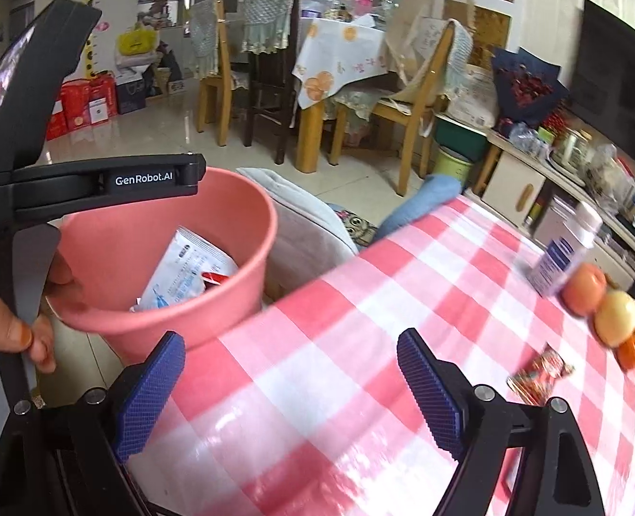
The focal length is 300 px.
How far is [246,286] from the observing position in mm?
209

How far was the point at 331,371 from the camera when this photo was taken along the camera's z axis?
208 millimetres

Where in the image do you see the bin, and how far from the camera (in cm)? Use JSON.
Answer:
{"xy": [110, 321], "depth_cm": 14.8}

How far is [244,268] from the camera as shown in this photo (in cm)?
19.7

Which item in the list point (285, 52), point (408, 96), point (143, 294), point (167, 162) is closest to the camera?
point (167, 162)

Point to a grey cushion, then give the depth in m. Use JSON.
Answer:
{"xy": [305, 225], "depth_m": 0.346}

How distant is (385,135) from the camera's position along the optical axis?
1.779 meters

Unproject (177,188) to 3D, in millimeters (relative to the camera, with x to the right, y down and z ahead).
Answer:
(-60, -30, 114)

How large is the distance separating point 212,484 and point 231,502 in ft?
0.055

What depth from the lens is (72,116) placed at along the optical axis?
171.1cm

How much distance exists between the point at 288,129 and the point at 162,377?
1.456 m

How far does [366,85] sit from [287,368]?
1402 mm

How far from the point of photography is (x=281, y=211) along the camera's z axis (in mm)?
363

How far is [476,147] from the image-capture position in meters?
1.245

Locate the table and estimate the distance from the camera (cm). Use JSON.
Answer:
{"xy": [339, 345], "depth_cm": 22.7}

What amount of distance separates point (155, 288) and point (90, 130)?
2.553 m

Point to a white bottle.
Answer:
[564,249]

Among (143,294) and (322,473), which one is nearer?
(322,473)

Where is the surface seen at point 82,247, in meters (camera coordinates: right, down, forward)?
(-0.235, -0.010, 0.226)

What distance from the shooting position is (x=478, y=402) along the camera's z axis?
0.069 meters

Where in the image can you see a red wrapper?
(540, 374)

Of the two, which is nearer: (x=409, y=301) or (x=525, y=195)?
(x=409, y=301)
